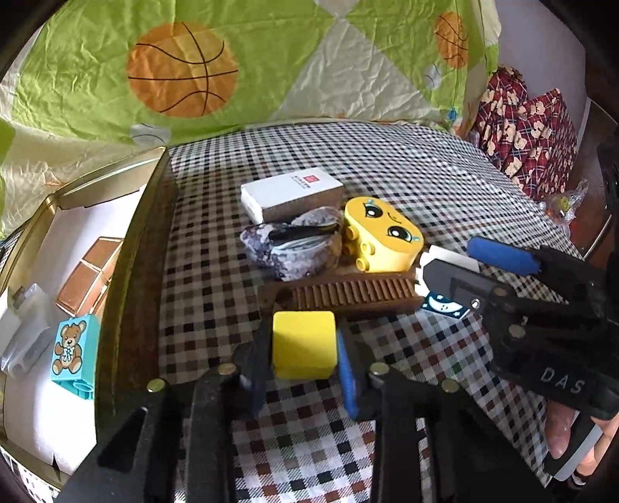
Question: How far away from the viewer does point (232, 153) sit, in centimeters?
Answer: 27.9 centimeters

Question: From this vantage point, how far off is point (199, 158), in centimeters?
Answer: 27.0 centimeters

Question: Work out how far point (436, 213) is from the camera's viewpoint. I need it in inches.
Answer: 8.4 inches

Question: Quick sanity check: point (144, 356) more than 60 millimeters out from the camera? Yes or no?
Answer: yes

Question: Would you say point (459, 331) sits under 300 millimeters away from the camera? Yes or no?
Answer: yes

